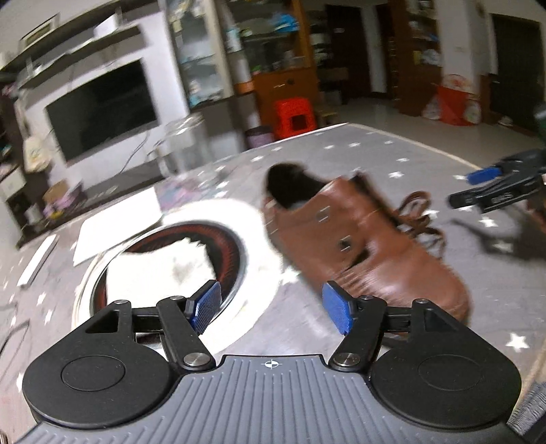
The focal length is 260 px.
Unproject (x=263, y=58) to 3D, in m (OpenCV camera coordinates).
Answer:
(-0.086, -1.768, 2.252)

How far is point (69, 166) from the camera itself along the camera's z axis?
5.737 feet

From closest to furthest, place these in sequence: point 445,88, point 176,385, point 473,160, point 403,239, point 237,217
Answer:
1. point 176,385
2. point 403,239
3. point 237,217
4. point 473,160
5. point 445,88

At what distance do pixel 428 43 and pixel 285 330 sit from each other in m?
4.223

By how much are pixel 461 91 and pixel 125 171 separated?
13.770ft

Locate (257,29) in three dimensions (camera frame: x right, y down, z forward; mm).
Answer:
(-148, -2038, 2051)

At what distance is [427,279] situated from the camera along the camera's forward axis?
149mm

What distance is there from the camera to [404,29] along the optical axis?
2403 mm

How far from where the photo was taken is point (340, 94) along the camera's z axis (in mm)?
3722

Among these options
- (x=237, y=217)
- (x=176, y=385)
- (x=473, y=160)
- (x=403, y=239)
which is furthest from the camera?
(x=473, y=160)

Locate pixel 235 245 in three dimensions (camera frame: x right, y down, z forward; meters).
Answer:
(-0.045, 0.021, 0.308)

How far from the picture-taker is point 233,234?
32.6 centimetres

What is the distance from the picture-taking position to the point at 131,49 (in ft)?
4.877

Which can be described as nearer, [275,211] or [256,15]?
[275,211]

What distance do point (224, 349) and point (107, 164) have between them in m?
2.353

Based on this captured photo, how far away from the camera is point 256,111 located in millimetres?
2280

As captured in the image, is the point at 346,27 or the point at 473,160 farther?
the point at 346,27

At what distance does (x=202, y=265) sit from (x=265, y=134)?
6.645 ft

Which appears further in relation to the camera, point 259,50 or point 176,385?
point 259,50

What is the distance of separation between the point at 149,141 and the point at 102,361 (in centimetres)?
233.4

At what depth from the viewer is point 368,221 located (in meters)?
0.179

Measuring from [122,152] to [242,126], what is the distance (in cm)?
114.6

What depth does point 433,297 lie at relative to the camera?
0.140 m
